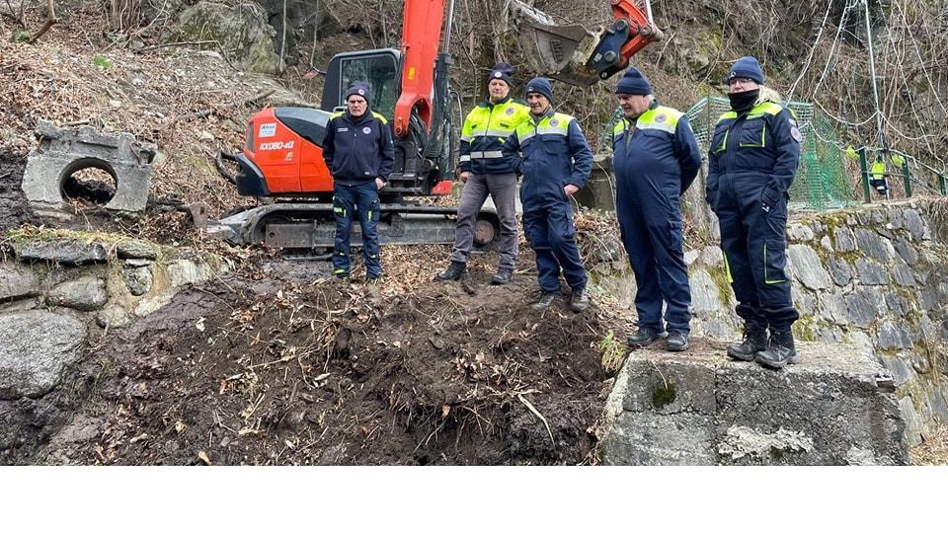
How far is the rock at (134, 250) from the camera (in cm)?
571.9
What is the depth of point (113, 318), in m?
5.473
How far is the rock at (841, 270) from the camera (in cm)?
921.9
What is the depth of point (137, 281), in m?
5.656
